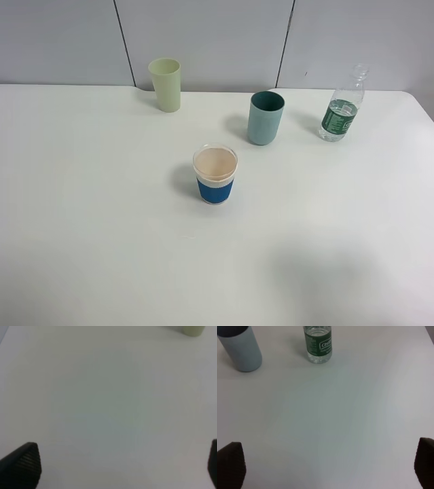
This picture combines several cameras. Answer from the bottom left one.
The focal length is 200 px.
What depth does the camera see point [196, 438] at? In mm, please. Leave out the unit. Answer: 295
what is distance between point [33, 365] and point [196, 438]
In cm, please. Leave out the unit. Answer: 30
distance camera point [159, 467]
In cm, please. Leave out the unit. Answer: 27
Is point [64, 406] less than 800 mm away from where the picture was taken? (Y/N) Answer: Y
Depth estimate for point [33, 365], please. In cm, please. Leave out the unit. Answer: 38
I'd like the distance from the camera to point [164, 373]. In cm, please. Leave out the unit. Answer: 37
